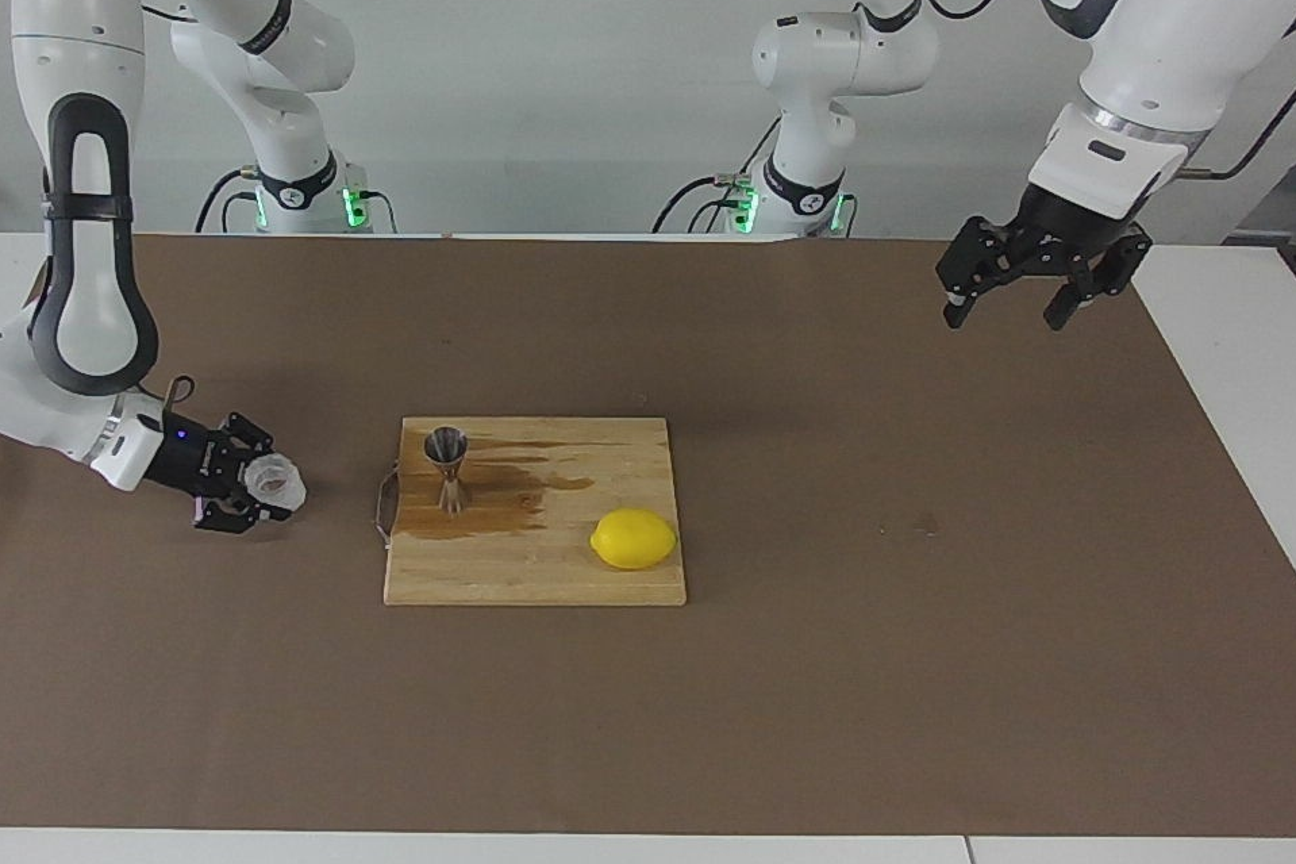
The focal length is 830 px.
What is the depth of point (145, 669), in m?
0.864
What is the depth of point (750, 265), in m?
1.226
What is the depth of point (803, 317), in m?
1.160
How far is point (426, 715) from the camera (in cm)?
84.0
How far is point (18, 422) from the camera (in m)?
0.778
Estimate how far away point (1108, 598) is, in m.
0.925
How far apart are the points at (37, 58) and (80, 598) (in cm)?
55.2
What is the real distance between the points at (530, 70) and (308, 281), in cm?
79.5
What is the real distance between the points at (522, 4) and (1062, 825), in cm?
151.9
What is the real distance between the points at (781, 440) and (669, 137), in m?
1.037
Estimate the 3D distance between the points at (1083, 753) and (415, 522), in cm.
72.6
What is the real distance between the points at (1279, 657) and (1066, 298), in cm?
54.1
